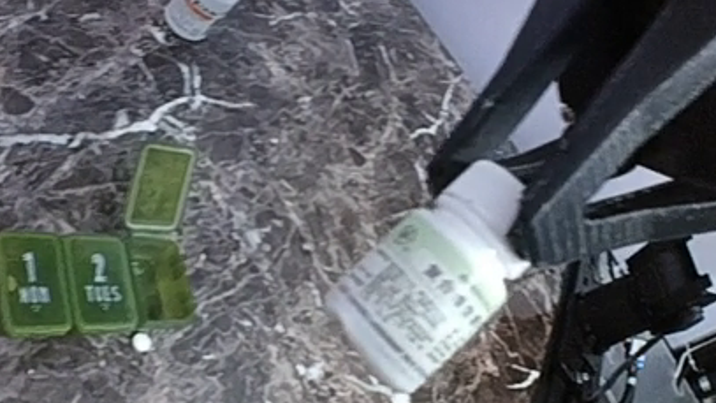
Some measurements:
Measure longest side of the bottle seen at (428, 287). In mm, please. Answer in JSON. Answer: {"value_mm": 48}
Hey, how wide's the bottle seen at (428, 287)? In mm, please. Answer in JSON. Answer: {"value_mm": 28}
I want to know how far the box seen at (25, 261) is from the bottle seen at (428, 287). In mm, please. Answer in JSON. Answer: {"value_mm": 162}
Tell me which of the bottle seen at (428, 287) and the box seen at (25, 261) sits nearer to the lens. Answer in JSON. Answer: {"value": "bottle"}
